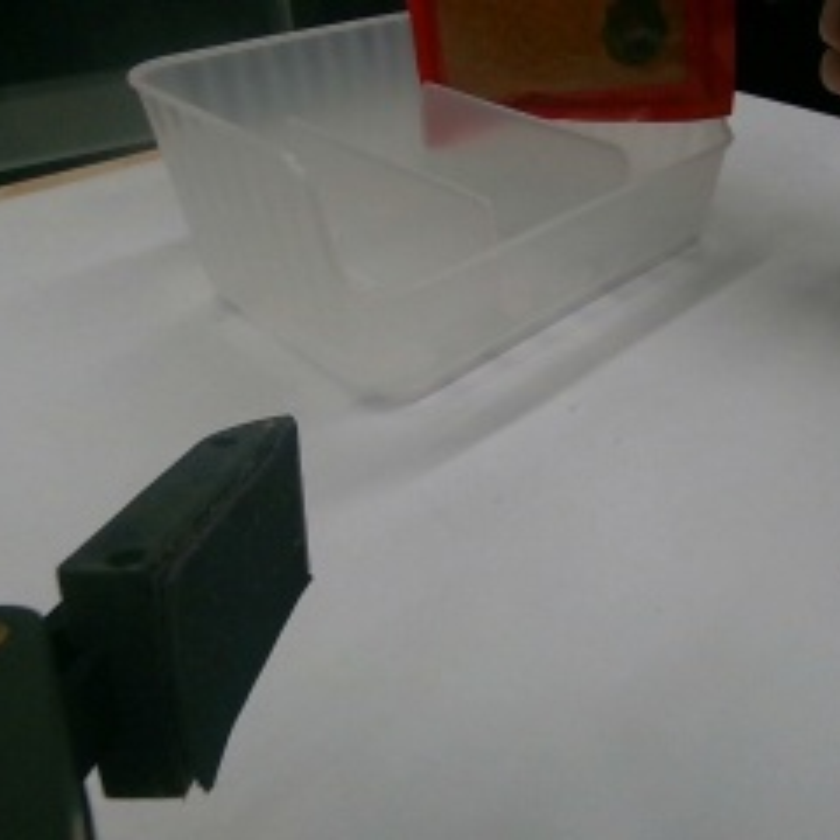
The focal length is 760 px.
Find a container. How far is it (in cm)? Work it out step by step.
Pixel: (414, 218)
Edge pixels: (154, 129), (619, 282)
Apparent size = √((619 − 154)² + (282 − 129)²) = 490 px
Physical size ≈ 19.1 cm
Depth = focal length × physical size ÷ apparent size = 760 × 19.1 ÷ 490 = 29.6 cm
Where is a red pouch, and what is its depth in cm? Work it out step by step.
Pixel: (568, 61)
Edge pixels: (418, 61), (733, 61)
Apparent size = 733 − 418 = 315 px
Physical size ≈ 14.5 cm
Depth = focal length × physical size ÷ apparent size = 760 × 14.5 ÷ 315 = 35.0 cm
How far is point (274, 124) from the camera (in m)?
0.324
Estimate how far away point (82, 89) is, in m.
1.518
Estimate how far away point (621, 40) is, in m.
0.333
